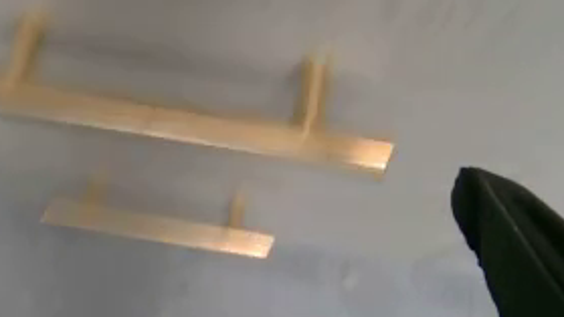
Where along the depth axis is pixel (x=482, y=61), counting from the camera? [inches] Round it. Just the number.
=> 9
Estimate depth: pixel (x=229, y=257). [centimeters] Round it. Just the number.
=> 61
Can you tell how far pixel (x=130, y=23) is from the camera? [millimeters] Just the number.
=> 226
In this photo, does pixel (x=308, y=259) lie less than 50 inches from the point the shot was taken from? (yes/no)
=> yes
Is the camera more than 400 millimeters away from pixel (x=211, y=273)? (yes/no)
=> yes
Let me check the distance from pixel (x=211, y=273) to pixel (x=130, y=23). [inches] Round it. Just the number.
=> 16
